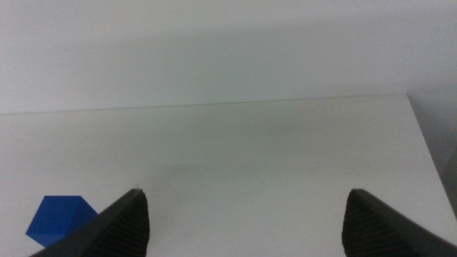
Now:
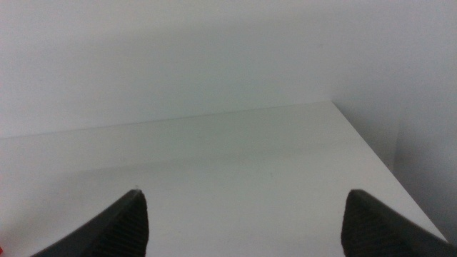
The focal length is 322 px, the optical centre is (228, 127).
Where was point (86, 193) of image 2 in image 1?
[183, 197]
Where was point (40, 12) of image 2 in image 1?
[122, 13]
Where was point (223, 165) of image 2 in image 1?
[298, 179]
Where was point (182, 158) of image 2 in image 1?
[260, 165]
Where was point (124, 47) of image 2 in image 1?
[203, 44]
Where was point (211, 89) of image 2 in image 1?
[286, 81]
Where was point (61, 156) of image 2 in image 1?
[153, 147]
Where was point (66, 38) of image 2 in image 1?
[148, 36]
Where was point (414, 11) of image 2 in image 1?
out of view
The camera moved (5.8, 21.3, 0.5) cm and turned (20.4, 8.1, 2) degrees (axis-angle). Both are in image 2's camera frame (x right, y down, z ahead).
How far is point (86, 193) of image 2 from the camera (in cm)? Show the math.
Match in image 1: (183, 197)
Lens distortion: small
Without the rotation = (183, 197) rotated by (-20.4, -8.1, -2) degrees = (128, 342)
Parallax in y = 342 − 193 = 149 px
Pixels from centre = 342 − 127 = 215 px
Depth = (focal length × move down − pixels from centre × move ahead) ÷ parallax = (322 × 21.3 − 215 × 0.5) ÷ 149 = (6858.6 − 107.5) ÷ 149 = 6751.1 ÷ 149 = 45.3 cm
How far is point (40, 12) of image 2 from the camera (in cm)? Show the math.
Match in image 1: (122, 13)
Lens distortion: small
Without the rotation = (122, 13) rotated by (-20.4, -8.1, -2) degrees = (74, 134)
Parallax in y = 134 − 12 = 122 px
Pixels from centre = 134 − 127 = 7 px
Depth = (focal length × move down − pixels from centre × move ahead) ÷ parallax = (322 × 21.3 − 7 × 0.5) ÷ 122 = (6858.6 − 3.5) ÷ 122 = 6855.1 ÷ 122 = 56.2 cm
